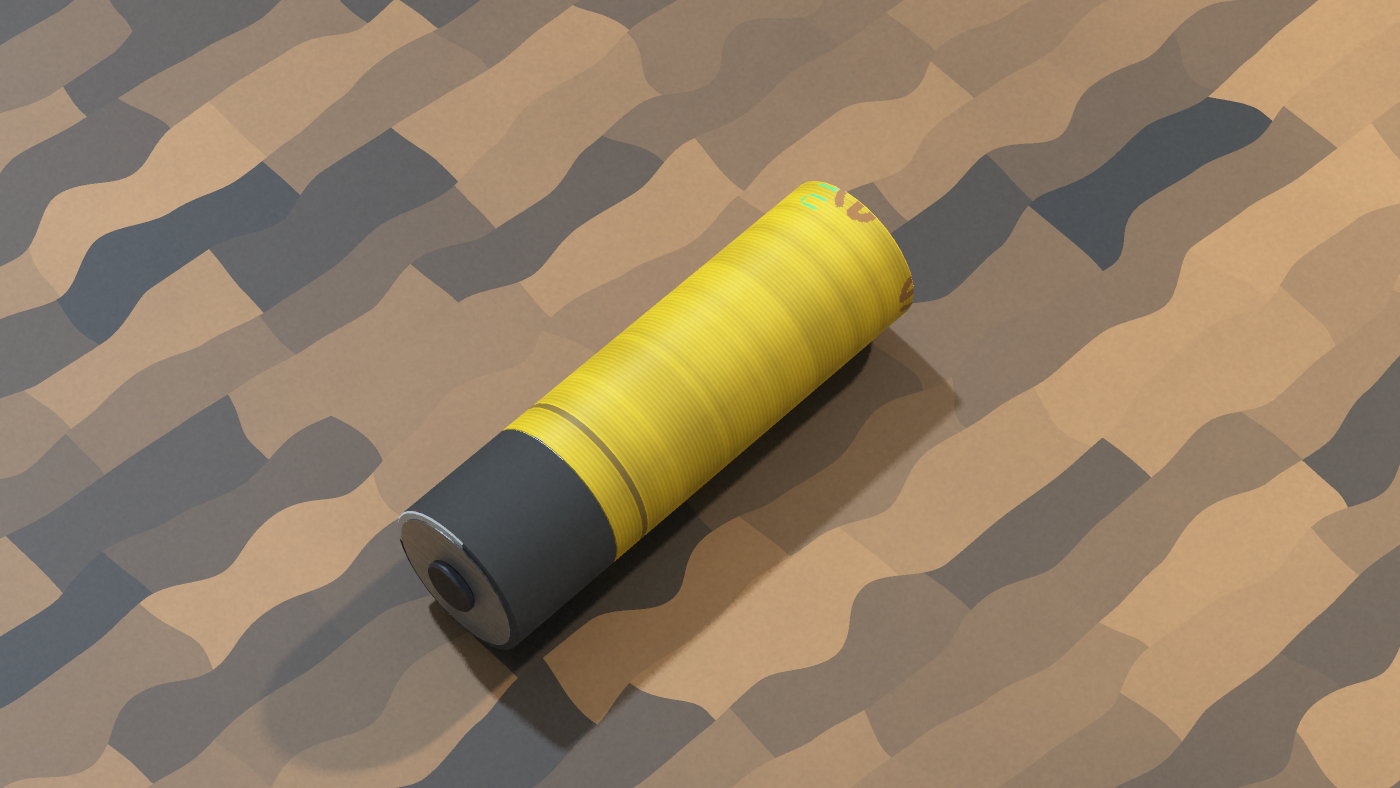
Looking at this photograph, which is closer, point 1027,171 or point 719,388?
point 719,388

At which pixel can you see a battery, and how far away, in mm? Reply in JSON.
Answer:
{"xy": [655, 414], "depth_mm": 463}

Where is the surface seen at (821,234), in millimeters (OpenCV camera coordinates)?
(15, -20, 477)

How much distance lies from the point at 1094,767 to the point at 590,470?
0.070 meters

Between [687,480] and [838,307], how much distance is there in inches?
1.16

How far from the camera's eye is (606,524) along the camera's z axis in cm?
46.0

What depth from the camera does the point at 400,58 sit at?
0.521 meters

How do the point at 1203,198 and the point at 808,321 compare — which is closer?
the point at 808,321

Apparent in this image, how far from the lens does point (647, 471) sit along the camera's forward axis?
0.462 m

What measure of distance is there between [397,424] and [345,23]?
67 millimetres

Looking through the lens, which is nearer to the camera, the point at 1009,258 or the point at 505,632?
the point at 505,632

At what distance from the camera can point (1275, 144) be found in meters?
0.512

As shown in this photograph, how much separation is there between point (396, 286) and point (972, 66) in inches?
3.33

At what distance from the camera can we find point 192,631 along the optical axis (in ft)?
1.541

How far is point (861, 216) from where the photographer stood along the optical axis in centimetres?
47.9

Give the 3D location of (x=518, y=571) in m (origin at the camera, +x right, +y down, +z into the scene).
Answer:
(-0.021, 0.021, 0.454)

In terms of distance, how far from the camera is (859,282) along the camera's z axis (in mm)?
477

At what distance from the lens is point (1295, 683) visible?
1.525 ft
